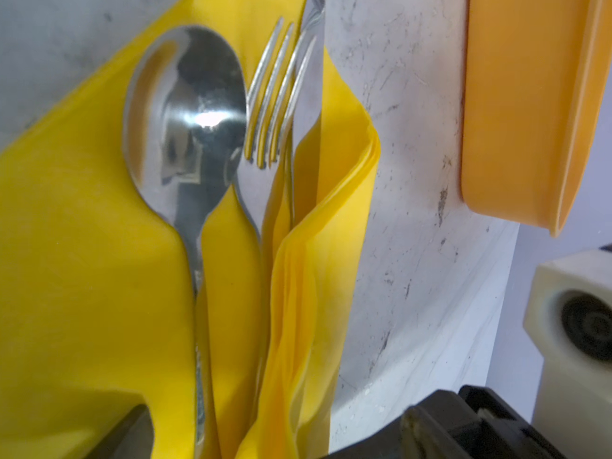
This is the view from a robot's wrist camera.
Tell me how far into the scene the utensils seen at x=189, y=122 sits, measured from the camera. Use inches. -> Estimated at 3.0 inches.
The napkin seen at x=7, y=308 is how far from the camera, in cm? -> Depth: 6.3 centimetres.
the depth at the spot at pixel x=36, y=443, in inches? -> Maybe 2.7 inches.
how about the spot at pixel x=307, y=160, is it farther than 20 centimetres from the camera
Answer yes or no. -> no
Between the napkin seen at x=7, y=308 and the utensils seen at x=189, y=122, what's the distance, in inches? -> About 2.2 inches, straight-line.
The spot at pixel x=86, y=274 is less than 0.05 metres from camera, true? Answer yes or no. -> no
